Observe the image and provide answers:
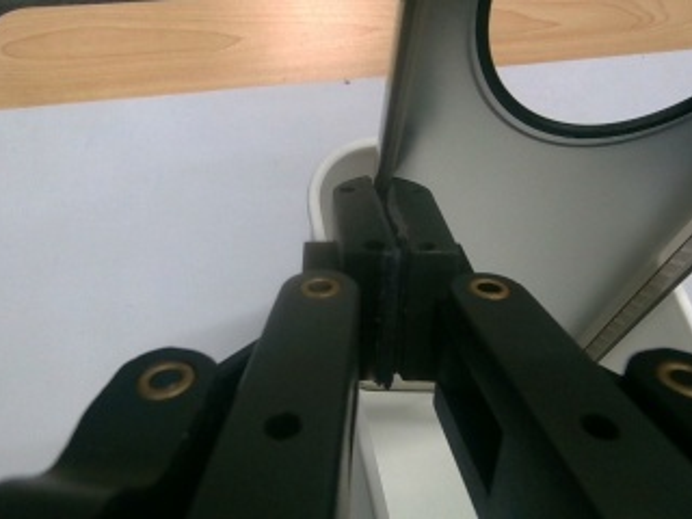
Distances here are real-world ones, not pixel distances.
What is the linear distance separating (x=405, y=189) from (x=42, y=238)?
0.580 ft

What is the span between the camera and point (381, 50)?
0.309 metres

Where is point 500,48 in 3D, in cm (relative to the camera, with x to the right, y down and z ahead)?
(10.7, -14.6, 32.3)

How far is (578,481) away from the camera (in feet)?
0.154

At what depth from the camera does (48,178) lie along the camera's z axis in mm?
219

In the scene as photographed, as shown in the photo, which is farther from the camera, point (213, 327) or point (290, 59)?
point (290, 59)

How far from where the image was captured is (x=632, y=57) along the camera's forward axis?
0.304 metres

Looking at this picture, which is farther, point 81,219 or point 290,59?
point 290,59

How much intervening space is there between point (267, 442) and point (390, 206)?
0.066m

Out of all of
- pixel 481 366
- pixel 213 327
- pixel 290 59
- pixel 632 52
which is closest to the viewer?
pixel 481 366

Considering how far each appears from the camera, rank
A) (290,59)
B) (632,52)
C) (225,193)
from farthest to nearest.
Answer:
(632,52), (290,59), (225,193)

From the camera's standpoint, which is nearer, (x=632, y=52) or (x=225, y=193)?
(x=225, y=193)

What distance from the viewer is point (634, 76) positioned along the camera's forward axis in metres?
0.296

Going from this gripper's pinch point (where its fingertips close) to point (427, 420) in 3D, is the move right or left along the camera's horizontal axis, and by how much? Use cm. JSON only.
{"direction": "right", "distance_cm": 2.9}

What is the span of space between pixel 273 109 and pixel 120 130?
0.078 metres

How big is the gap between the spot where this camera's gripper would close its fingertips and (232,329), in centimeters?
11.3

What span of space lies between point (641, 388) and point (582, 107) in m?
0.264

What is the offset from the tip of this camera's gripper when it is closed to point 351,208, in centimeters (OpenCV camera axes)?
(-0.4, -0.7, -0.3)

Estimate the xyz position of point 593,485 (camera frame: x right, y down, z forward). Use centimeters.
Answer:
(2.5, 2.3, 4.6)

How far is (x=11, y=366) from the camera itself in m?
0.184

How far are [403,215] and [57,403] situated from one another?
16.2 centimetres

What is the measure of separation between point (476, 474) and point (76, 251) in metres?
0.196

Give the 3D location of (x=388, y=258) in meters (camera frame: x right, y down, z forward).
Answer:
(0.008, 0.000, 0.088)

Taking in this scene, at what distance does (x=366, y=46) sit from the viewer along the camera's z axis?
30.9cm

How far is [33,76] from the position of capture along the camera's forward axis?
0.889 feet

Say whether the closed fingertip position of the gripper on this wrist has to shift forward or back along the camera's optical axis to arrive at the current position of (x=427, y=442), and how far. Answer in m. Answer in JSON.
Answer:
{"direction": "forward", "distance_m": 0.083}

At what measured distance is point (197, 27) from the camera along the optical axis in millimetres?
299
